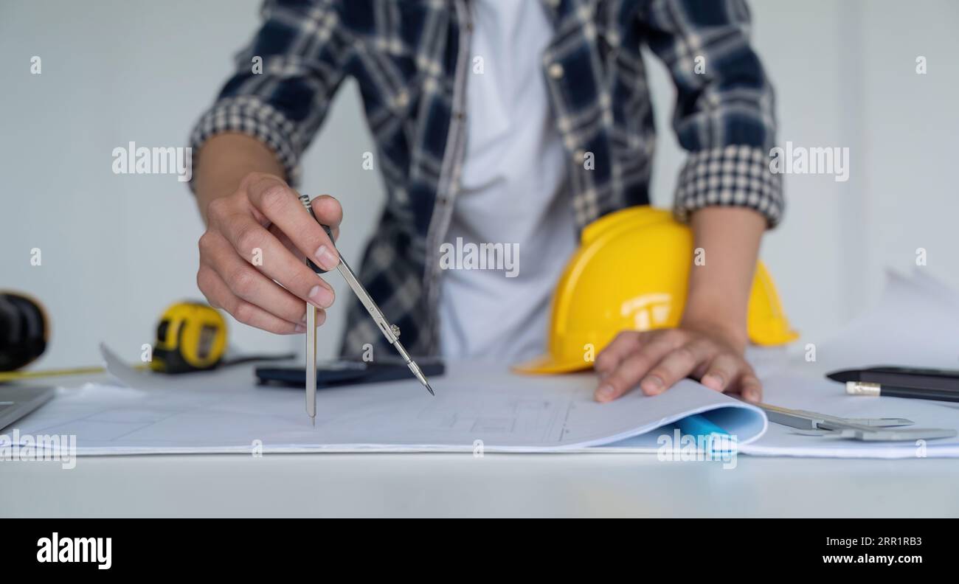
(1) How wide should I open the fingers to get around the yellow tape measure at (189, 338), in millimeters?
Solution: 74 mm.
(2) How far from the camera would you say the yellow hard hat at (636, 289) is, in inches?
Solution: 38.0 in.
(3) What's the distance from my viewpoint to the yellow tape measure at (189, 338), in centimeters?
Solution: 101.4 cm.
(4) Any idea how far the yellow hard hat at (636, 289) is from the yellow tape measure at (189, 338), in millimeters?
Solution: 443 mm.
